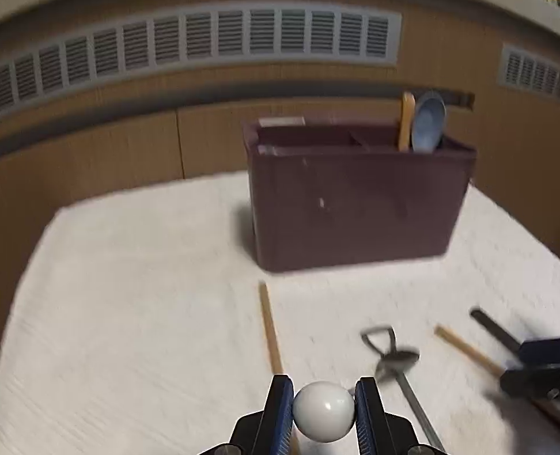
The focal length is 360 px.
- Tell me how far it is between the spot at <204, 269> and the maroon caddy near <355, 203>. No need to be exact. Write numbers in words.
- Fourteen centimetres
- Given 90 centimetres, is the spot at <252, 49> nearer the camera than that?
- Yes
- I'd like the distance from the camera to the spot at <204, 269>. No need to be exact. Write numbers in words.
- Thirty centimetres
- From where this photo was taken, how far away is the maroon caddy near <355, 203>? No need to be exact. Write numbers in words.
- Twenty-six centimetres
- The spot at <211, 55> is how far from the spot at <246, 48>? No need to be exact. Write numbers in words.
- Four centimetres
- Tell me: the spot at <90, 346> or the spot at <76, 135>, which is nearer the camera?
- The spot at <90, 346>
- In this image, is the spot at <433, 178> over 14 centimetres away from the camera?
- Yes
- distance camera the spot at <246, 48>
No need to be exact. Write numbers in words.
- Forty centimetres
